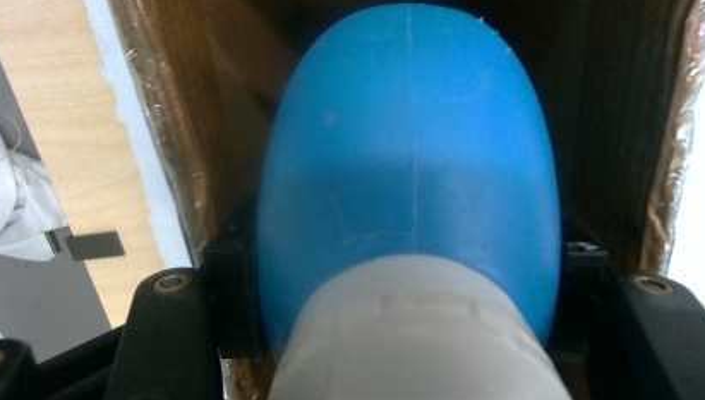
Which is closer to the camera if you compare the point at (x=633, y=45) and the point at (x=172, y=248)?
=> the point at (x=633, y=45)
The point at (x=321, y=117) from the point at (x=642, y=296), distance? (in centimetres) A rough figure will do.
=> 6 cm
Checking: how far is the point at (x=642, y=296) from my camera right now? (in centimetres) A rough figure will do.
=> 6 cm
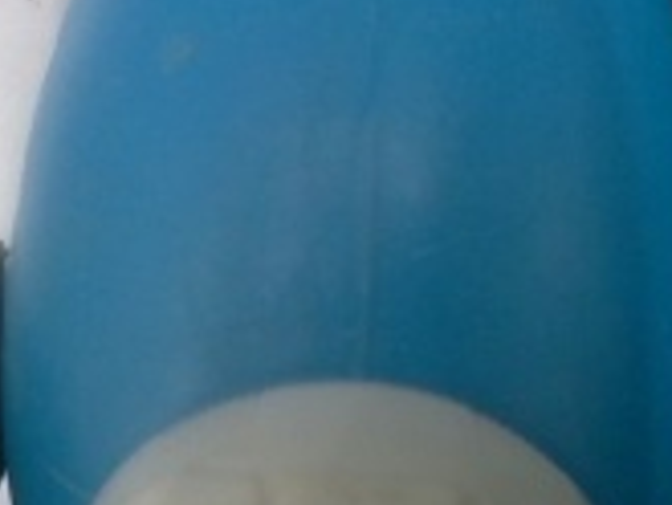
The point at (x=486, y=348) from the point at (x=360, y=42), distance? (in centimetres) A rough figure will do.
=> 3 cm
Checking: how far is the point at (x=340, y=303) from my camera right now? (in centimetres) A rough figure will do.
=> 7 cm
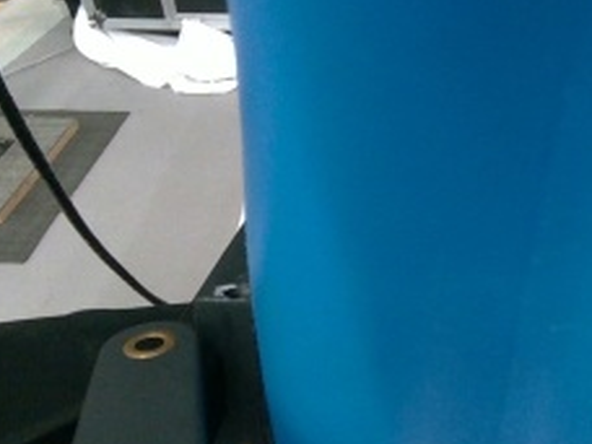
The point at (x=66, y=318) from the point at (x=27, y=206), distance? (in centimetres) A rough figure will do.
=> 118 cm
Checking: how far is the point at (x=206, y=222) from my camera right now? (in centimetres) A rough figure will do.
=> 135 cm
